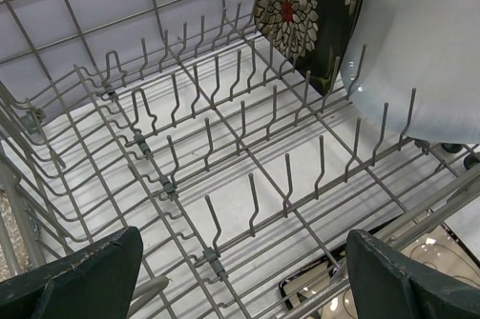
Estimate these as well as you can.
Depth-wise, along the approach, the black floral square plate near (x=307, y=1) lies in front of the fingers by 39.6 cm.
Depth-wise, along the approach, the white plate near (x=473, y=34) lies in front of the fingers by 28.0 cm.
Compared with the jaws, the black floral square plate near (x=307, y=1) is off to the right.
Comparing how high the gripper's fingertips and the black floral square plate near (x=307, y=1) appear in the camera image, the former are lower.
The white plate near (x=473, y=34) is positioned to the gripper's right.
